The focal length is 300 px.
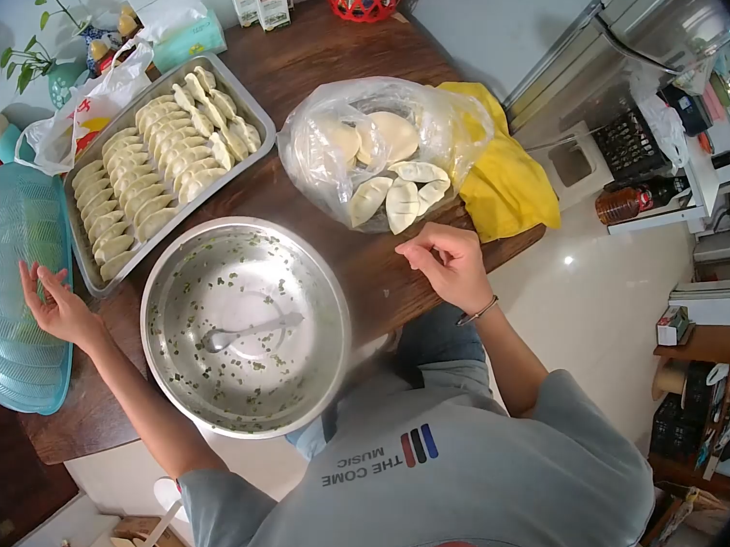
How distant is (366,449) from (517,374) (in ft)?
0.690

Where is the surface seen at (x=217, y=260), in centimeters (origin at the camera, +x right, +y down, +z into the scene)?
(-17.4, -1.5, 31.9)

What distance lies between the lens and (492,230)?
1.189ft

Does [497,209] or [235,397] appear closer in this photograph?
[235,397]

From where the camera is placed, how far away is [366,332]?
0.393 meters

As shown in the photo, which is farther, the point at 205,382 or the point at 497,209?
the point at 497,209

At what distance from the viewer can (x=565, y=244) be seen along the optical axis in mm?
1183

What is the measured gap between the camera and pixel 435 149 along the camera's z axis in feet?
1.141

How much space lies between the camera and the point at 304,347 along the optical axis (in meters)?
0.345

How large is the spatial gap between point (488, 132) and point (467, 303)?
19.2 cm

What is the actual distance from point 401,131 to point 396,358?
1.213ft

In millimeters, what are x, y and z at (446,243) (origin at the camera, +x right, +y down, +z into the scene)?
(86, -31, 303)

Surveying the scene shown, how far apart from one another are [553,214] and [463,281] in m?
0.186

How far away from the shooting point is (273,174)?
35.4 centimetres

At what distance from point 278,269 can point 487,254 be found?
27.4 centimetres

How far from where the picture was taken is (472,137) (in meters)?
0.306

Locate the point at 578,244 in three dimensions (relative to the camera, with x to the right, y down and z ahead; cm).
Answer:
(107.6, -13.8, 120.9)

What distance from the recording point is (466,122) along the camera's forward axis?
11.50 inches

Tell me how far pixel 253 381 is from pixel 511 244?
38.9 cm

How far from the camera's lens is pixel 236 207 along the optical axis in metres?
0.350
